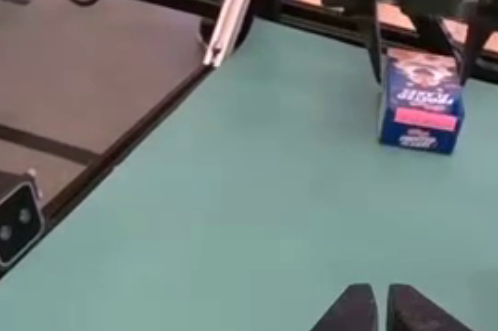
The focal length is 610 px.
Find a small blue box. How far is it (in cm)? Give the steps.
Pixel: (421, 97)
Edges: (383, 99), (461, 103)
Apparent size = sqrt((461 - 383)^2 + (103 - 99)^2) = 78 px
Physical size: about 7.0 cm
Depth = focal length * physical size / apparent size = 610 * 7.0 / 78 = 54.7 cm
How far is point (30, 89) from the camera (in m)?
2.145
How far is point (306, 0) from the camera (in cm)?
76.9
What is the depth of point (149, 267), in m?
0.401
